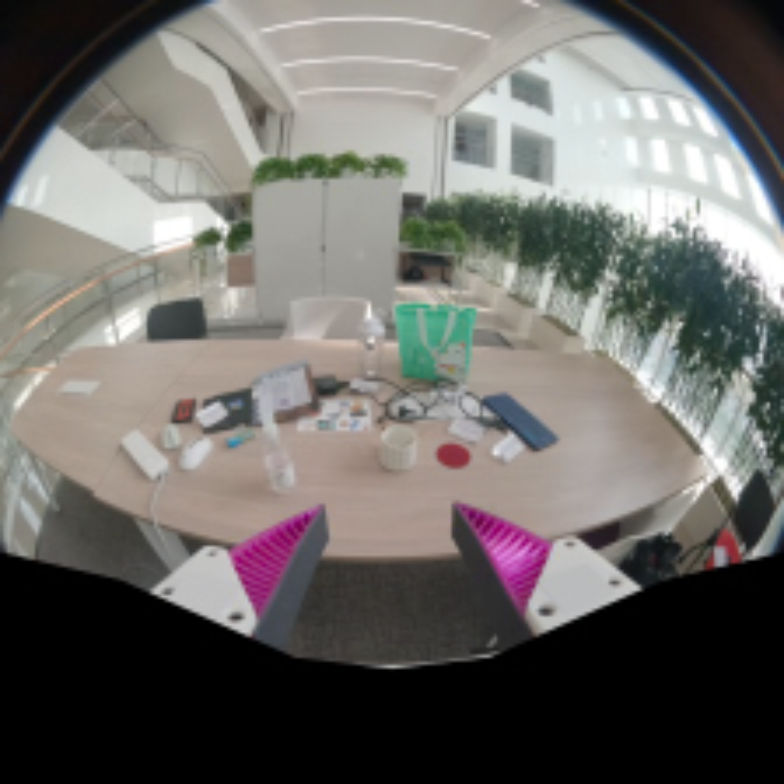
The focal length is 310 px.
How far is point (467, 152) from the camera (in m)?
5.553
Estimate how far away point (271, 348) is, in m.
1.218
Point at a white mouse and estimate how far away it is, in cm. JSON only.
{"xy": [190, 456], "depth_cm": 62.0}
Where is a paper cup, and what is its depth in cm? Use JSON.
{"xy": [397, 446], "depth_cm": 73.8}
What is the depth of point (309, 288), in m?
3.026
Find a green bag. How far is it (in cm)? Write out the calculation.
Pixel: (435, 341)
Edge pixels: (400, 343), (470, 343)
Apparent size = 470 - 400 = 70 px
True size ≈ 23.4 cm
Depth = focal length · true size / apparent size = 310 · 23.4 / 70 = 103.6 cm
